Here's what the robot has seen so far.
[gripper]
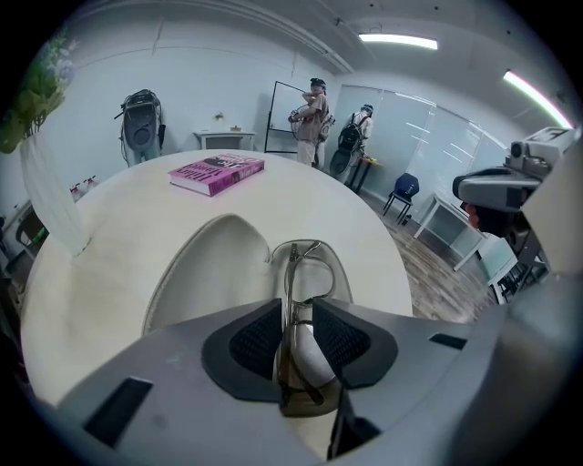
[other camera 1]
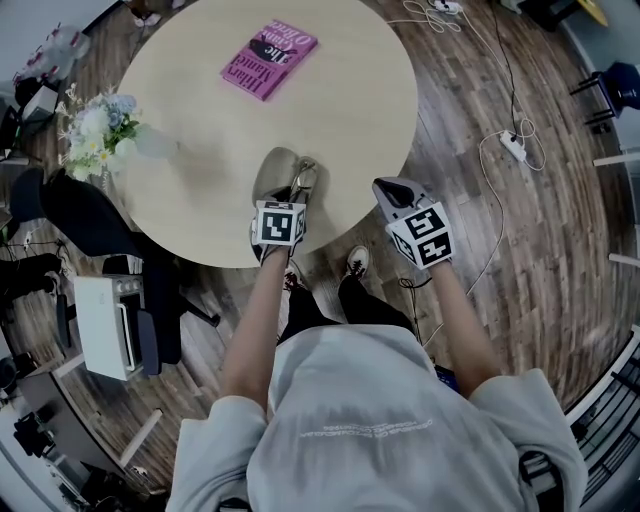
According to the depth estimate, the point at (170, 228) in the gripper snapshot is 0.6 feet from the camera.
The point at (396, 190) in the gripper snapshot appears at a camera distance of 6.9 feet.
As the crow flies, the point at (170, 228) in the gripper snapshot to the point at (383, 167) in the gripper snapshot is 11.4 feet.
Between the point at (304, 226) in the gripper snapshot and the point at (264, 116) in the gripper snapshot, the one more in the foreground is the point at (304, 226) in the gripper snapshot.
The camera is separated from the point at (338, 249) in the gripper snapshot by 0.7 feet.
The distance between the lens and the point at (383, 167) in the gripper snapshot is 8.2 feet.
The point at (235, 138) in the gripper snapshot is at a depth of 6.9 feet.
